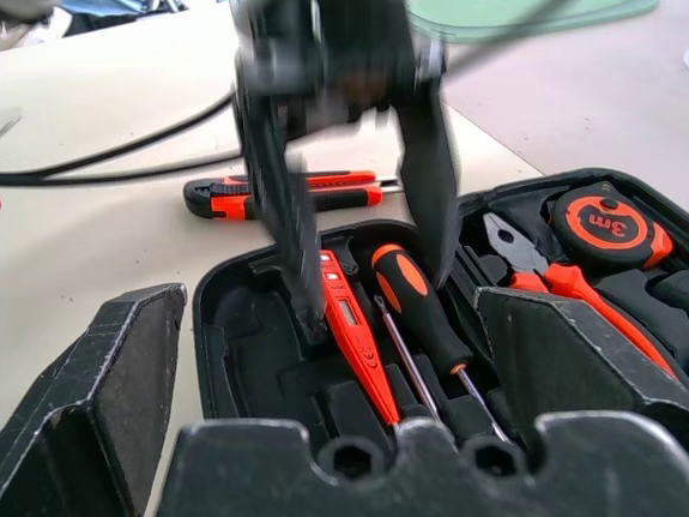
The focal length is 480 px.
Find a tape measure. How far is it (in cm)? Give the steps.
Location: (605, 233)
Edge pixels: (562, 197), (646, 268)
Apparent size = sqrt((646 - 562)^2 + (268 - 197)^2) = 110 px
True size: about 6.2 cm
Distance from the camera = focal length * true size / apparent size = 480 * 6.2 / 110 = 27.1 cm
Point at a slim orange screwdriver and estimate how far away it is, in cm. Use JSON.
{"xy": [410, 294], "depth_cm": 25.3}
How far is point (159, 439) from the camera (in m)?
0.081
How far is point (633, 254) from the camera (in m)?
0.262
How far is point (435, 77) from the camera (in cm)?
17.5
